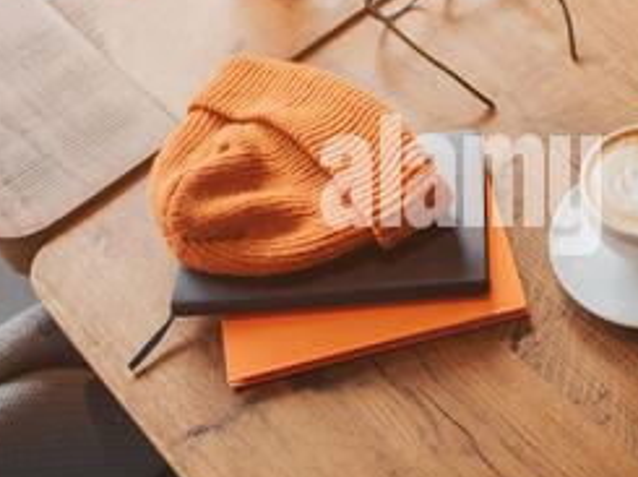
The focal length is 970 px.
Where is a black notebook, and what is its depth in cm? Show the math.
Position in the image: (371, 264)
Endpoints: (175, 314), (485, 212)
Span in pixels = sqrt((485 - 175)^2 + (314 - 212)^2) = 326 px
Actual span ≈ 22.6 cm
Depth = focal length * actual span / span in pixels = 970 * 22.6 / 326 = 67.2 cm
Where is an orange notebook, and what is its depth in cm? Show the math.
Position in the image: (365, 324)
Endpoints: (225, 361), (519, 285)
Span in pixels = sqrt((519 - 225)^2 + (361 - 285)^2) = 304 px
Actual span ≈ 20.9 cm
Depth = focal length * actual span / span in pixels = 970 * 20.9 / 304 = 66.7 cm
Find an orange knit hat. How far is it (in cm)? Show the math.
Position in the image: (287, 173)
Endpoints: (152, 178), (433, 165)
Span in pixels = sqrt((433 - 152)^2 + (178 - 165)^2) = 281 px
Actual span ≈ 19.7 cm
Depth = focal length * actual span / span in pixels = 970 * 19.7 / 281 = 68.0 cm
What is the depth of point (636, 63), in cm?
78.7
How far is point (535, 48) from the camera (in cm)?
80.5
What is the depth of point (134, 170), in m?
0.774
